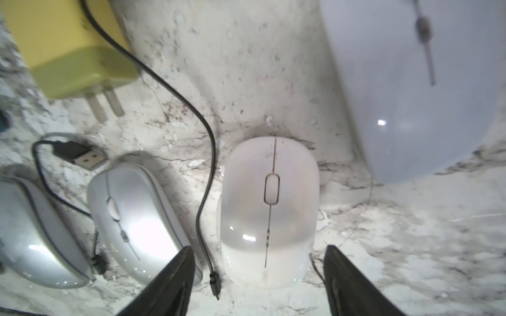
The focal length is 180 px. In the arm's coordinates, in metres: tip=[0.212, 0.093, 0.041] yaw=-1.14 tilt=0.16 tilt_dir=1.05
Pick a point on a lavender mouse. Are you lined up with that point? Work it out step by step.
Lavender mouse: at (410, 95)
Spot straight below the gripper: (256, 246)
Error right in the picture ≈ 0.064 m
Error up in the picture ≈ 0.079 m
Picture right, in the arm's axes = (cos(yaw), sin(yaw)) = (cos(-1.14), sin(-1.14)) = (0.418, -0.909)
Picture up, in the arm's axes = (-sin(yaw), cos(yaw)) = (0.909, 0.418)
Move = error right × picture right + error up × picture up = 0.064 × (0.418, -0.909) + 0.079 × (0.909, 0.418) = (0.099, -0.025) m
Goal = tip + move = (0.212, 0.093) + (0.099, -0.025) = (0.311, 0.068) m
Distance to move = √(0.099² + (-0.025)²) = 0.102 m
Lined up (within 0.02 m)? 0.102 ≥ 0.02, so no
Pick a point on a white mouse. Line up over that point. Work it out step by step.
White mouse: at (269, 211)
Spot straight below the gripper: (256, 246)
Error right in the picture ≈ 0.006 m
Error up in the picture ≈ 0.021 m
Picture right, in the arm's axes = (cos(yaw), sin(yaw)) = (cos(-1.14), sin(-1.14)) = (0.418, -0.909)
Picture up, in the arm's axes = (-sin(yaw), cos(yaw)) = (0.909, 0.418)
Move = error right × picture right + error up × picture up = 0.006 × (0.418, -0.909) + 0.021 × (0.909, 0.418) = (0.022, 0.003) m
Goal = tip + move = (0.212, 0.093) + (0.022, 0.003) = (0.234, 0.096) m
Distance to move = √(0.022² + 0.003²) = 0.022 m
Lined up already (within 0.02 m)? 0.022 ≥ 0.02, so no
